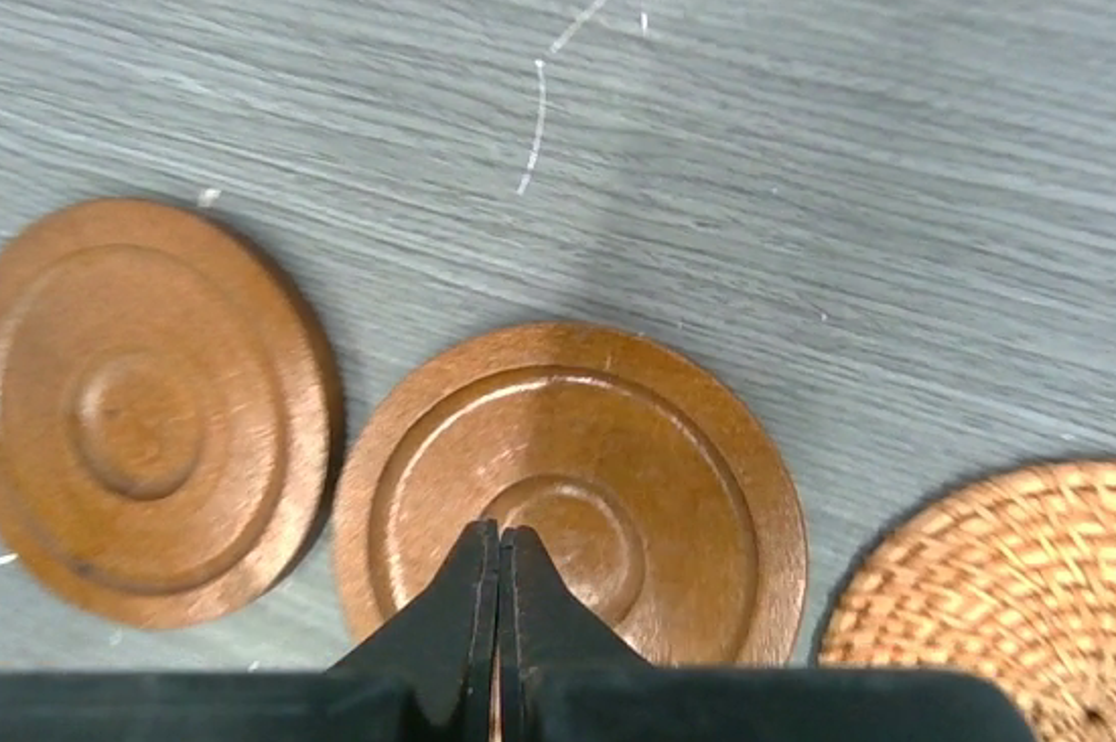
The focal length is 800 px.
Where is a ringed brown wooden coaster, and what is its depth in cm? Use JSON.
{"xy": [149, 392], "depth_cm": 20.0}
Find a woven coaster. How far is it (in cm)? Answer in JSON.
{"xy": [1029, 584], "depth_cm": 16.5}
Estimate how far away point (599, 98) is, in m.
0.173
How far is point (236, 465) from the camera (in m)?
0.197
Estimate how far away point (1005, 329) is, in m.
0.163
